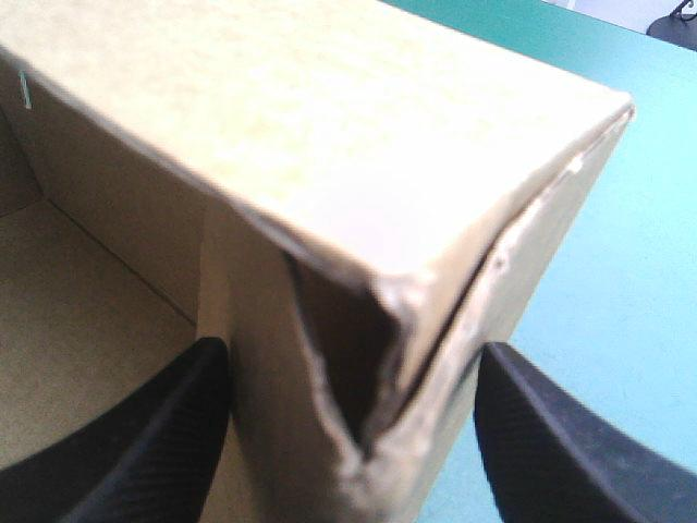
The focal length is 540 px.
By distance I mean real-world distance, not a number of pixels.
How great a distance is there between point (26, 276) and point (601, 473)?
27.8 cm

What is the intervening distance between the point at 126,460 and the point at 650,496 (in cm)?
6.6

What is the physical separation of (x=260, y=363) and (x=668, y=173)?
1.134 feet

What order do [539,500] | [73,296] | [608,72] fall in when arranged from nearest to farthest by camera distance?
[539,500], [73,296], [608,72]

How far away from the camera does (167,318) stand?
260mm

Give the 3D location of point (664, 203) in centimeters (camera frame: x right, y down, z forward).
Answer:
(19.8, -2.1, 34.0)

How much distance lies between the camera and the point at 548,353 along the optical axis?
268 millimetres

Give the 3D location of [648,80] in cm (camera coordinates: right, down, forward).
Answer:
(23.7, -12.3, 42.9)

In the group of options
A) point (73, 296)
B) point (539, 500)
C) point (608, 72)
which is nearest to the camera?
point (539, 500)

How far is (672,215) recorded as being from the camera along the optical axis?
0.333 m

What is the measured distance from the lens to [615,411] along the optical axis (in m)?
0.250

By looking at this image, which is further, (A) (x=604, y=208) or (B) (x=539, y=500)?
(A) (x=604, y=208)

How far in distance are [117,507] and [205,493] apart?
0.044 metres

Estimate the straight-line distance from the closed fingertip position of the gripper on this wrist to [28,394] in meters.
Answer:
0.179

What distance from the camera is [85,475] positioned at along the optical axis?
68 mm

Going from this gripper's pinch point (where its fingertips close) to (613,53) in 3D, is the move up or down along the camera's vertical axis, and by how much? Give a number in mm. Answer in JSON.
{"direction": "up", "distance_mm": 184}

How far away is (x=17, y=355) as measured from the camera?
0.243 metres

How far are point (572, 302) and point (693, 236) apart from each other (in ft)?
0.322

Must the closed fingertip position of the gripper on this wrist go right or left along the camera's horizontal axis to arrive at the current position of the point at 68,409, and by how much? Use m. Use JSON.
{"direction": "left", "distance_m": 0.119}

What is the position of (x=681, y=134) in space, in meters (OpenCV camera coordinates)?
(0.236, -0.072, 0.385)

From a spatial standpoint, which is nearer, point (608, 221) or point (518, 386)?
point (518, 386)

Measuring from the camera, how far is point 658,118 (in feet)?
1.300

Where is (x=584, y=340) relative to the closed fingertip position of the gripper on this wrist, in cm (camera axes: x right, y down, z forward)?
(11.8, 2.1, 15.1)

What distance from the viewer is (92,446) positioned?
0.076 meters

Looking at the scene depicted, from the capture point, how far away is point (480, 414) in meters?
0.117

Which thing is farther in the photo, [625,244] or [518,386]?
[625,244]
